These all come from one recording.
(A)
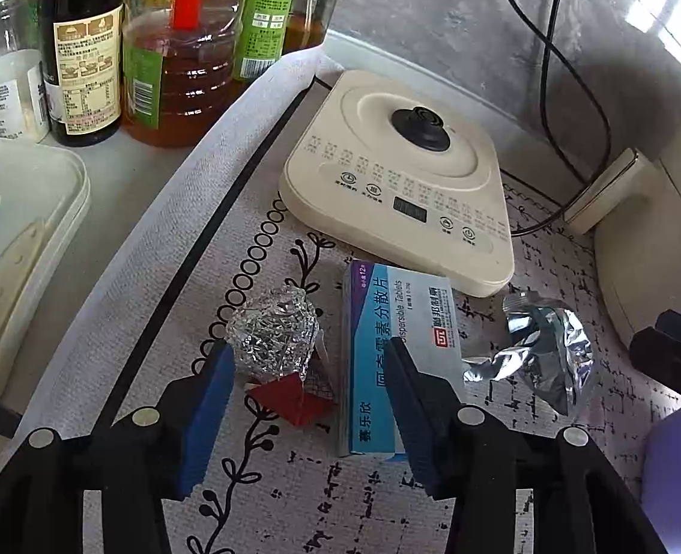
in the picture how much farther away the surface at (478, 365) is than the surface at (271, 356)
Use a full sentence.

The difference in camera distance, the surface at (478, 365) minus the surface at (271, 356), is 6.3 cm.

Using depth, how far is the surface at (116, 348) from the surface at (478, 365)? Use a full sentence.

The surface at (478, 365) lies at a distance from the surface at (116, 348) of about 19.9 cm.

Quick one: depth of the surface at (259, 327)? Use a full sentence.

Relative to the camera, the surface at (259, 327) sits at a depth of 14.8 cm.

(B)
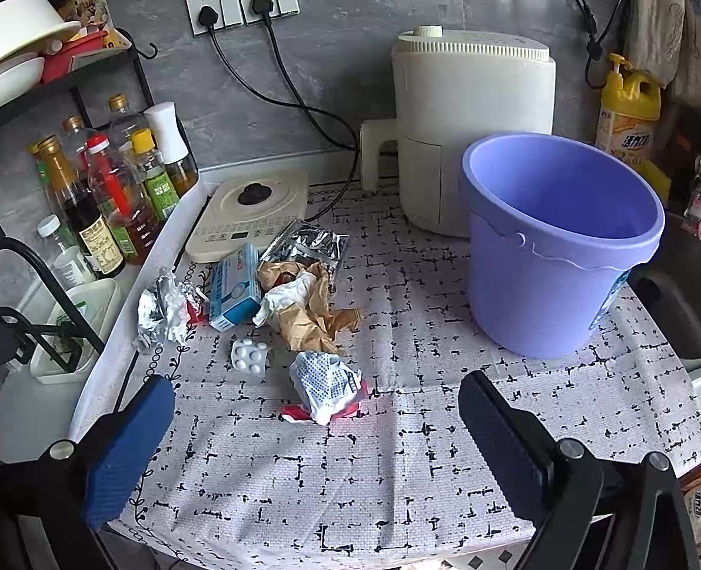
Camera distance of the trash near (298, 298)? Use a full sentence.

The trash near (298, 298) sits 36.9 cm from the camera.

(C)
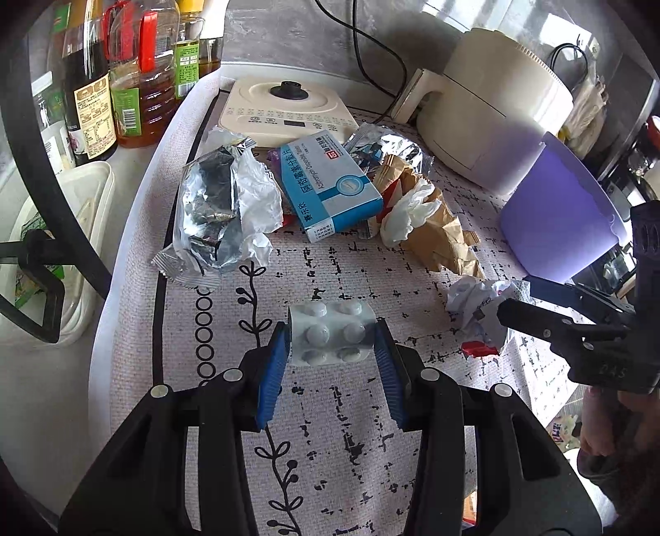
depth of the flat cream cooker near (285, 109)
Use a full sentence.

The distance between the lens and the flat cream cooker near (285, 109) is 26.9 cm.

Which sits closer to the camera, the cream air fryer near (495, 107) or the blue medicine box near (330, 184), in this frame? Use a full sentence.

Of the two, the cream air fryer near (495, 107) and the blue medicine box near (330, 184), the one nearest the camera is the blue medicine box.

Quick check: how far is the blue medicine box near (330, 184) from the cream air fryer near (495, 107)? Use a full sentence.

The segment joining the blue medicine box near (330, 184) and the cream air fryer near (495, 107) has a length of 28.4 cm.

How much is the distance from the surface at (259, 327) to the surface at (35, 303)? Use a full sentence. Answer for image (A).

The distance of the surface at (259, 327) from the surface at (35, 303) is about 11.7 cm.

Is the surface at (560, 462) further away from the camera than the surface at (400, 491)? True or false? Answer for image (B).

False.

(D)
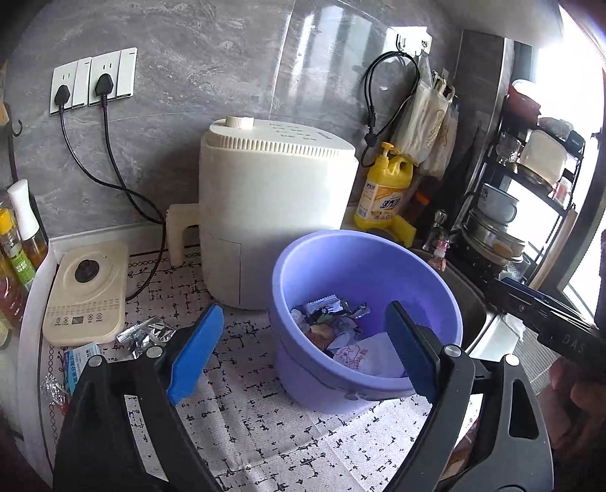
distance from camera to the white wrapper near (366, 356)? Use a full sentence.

The white wrapper near (366, 356) appears at a camera distance of 23.6 cm.

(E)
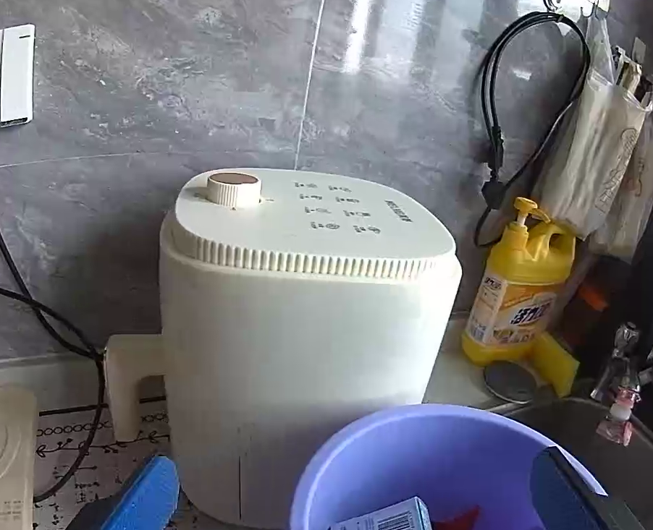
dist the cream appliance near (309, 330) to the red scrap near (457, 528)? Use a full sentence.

The distance separating the cream appliance near (309, 330) and the red scrap near (457, 528) is roughly 18.6 cm.

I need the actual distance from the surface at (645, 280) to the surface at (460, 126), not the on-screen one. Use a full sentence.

A string stretched from the surface at (645, 280) to the surface at (460, 126) would measure 39.8 cm.

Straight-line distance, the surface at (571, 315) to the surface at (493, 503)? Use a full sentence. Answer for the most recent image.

distance from the surface at (571, 315) to the surface at (493, 503) is roughly 50.0 cm

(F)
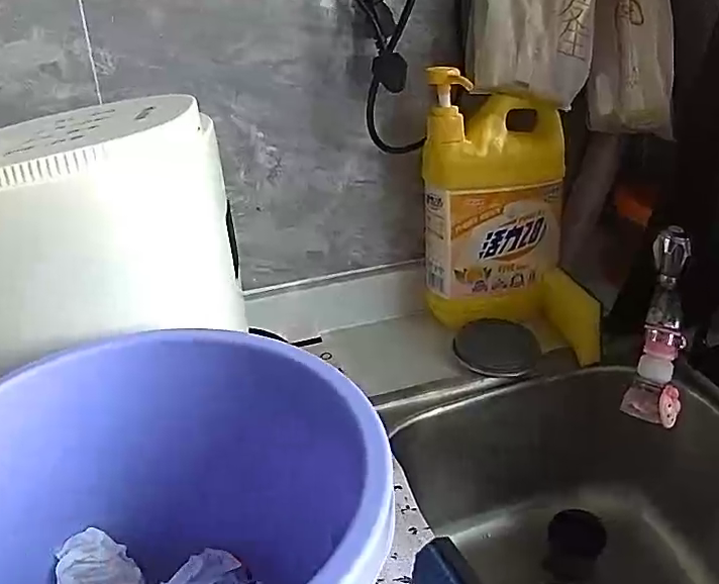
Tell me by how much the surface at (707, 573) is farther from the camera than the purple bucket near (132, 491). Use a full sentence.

Seen from the camera, the surface at (707, 573) lies further off than the purple bucket near (132, 491) by about 18.0 cm.

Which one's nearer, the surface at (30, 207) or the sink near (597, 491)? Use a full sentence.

Between the surface at (30, 207) and the sink near (597, 491), the one closer to the camera is the surface at (30, 207).

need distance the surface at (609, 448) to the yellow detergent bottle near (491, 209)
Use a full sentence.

The direct distance between the surface at (609, 448) and the yellow detergent bottle near (491, 209) works out to 25.3 cm.

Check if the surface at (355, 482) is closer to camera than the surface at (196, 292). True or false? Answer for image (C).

True.

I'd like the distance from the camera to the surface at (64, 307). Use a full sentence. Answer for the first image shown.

The image puts the surface at (64, 307) at a depth of 15.2 cm.

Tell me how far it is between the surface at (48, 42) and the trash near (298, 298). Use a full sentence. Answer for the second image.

A straight line from the surface at (48, 42) to the trash near (298, 298) would be 44.0 cm long.

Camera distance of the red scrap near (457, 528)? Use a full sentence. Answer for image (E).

The image puts the red scrap near (457, 528) at a depth of 26.9 cm.

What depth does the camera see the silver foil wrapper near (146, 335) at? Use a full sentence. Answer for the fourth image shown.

From the look of it, the silver foil wrapper near (146, 335) is 23.8 cm from the camera.

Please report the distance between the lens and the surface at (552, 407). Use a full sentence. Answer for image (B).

The surface at (552, 407) has a depth from the camera of 28.8 cm.

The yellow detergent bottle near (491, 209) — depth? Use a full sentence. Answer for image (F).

Seen from the camera, the yellow detergent bottle near (491, 209) lies at a depth of 54.9 cm.

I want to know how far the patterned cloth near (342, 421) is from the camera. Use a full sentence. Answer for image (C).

The camera sees the patterned cloth near (342, 421) at a depth of 13.1 cm.

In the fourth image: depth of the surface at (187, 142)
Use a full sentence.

In camera coordinates, the surface at (187, 142) has a depth of 35.3 cm.

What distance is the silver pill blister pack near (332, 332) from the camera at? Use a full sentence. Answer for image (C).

The z-distance from the camera to the silver pill blister pack near (332, 332) is 11.7 cm.

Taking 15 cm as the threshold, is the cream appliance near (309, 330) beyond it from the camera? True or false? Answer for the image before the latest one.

True.

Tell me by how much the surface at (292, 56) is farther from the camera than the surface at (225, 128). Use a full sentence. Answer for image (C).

The range offset of the surface at (292, 56) beyond the surface at (225, 128) is 10.8 cm.

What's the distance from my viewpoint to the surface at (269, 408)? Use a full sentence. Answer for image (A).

The z-distance from the camera to the surface at (269, 408) is 15.6 cm.

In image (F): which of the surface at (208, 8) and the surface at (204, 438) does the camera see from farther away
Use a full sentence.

Of the surface at (208, 8) and the surface at (204, 438), the more remote from the camera is the surface at (208, 8).

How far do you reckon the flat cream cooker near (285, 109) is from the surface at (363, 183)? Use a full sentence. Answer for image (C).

The flat cream cooker near (285, 109) and the surface at (363, 183) sit about 17.0 cm from each other.

